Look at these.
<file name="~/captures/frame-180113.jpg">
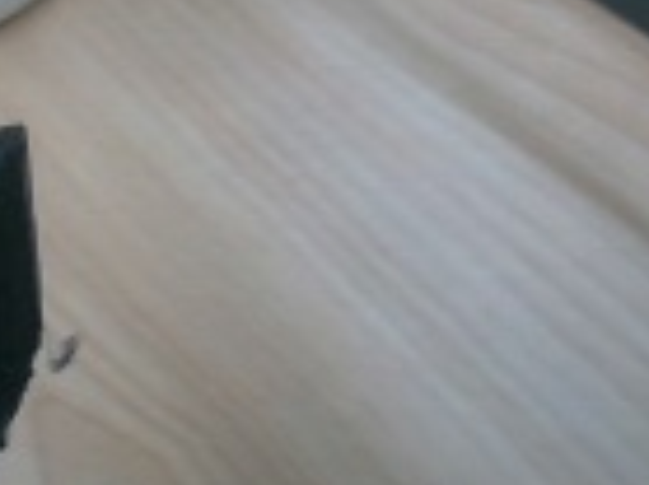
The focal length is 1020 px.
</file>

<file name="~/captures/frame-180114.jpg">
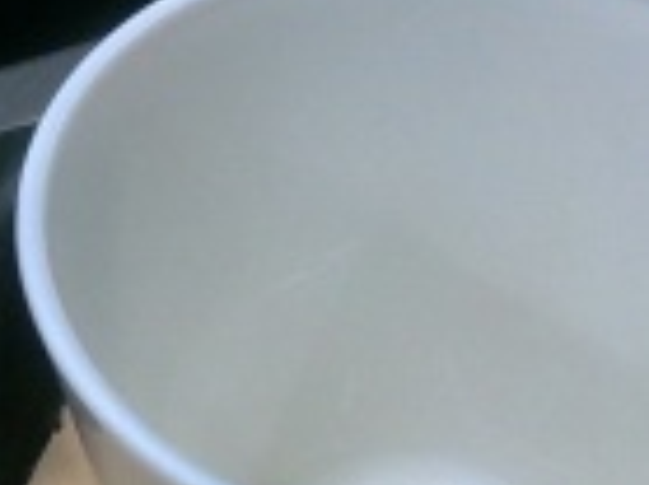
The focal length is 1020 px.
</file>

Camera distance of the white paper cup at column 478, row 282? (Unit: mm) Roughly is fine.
Roughly 133 mm from the viewpoint.
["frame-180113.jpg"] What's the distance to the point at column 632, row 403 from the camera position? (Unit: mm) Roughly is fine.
Estimated at 170 mm.
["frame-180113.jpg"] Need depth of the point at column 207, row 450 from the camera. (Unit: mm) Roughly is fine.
170 mm, roughly.
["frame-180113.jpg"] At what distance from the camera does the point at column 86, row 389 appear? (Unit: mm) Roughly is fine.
It's 176 mm away.
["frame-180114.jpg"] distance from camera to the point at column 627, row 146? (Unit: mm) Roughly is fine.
Depth: 108 mm.
